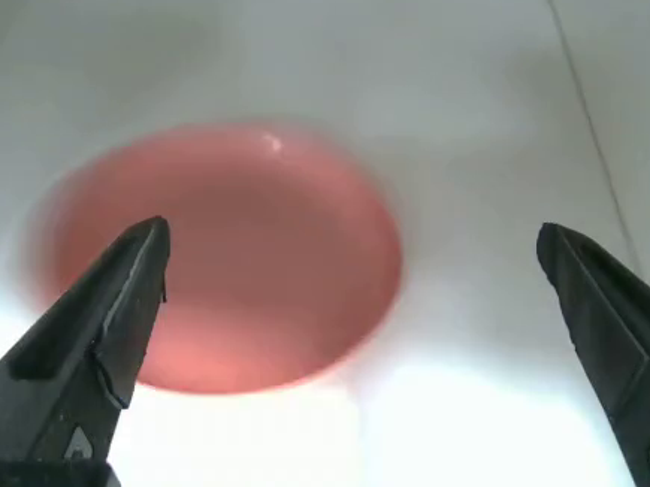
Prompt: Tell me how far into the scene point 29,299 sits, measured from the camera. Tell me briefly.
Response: Its depth is about 0.273 m.

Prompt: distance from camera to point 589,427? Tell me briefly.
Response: That's 0.229 m.

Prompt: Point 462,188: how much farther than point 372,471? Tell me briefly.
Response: I'd say 0.120 m.

